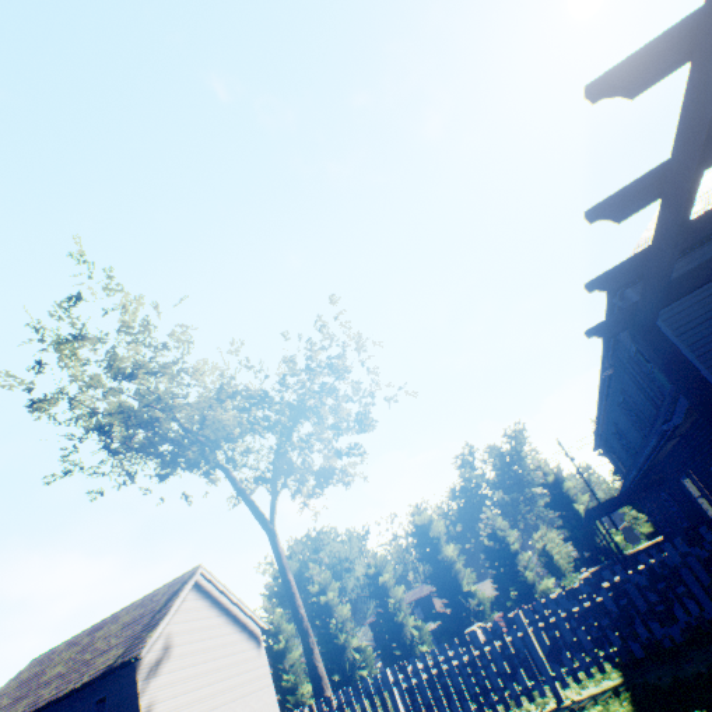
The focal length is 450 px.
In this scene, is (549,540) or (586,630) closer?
(586,630)

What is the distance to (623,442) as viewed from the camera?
69.9 ft

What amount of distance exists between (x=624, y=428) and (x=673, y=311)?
34.6 ft

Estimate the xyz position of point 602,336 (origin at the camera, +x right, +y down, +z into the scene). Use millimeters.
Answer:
(2110, -151, 3778)

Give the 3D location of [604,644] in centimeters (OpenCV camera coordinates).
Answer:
(391, 455, 665)

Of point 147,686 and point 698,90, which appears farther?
point 147,686

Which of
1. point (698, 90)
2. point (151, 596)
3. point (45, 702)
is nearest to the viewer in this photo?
point (698, 90)

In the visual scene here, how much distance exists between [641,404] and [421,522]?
24678 mm

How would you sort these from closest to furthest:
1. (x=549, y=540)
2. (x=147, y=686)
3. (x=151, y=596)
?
(x=147, y=686), (x=151, y=596), (x=549, y=540)

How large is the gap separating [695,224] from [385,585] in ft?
128

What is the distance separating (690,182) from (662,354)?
5.76 ft

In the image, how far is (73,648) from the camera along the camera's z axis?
28.3 m

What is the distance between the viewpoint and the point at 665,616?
6.48 metres

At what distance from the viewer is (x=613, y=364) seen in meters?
16.0

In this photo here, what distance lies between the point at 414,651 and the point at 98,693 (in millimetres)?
21472

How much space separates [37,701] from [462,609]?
27.4 m

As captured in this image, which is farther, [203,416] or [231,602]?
[231,602]

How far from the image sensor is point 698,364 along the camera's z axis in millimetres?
10273

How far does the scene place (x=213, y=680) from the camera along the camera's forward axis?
24.8 metres

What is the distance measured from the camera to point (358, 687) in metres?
7.91

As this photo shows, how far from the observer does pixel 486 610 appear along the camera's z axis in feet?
104

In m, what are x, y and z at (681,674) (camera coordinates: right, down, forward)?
(4.26, 4.18, 5.47)

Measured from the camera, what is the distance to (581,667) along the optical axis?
6.66 meters
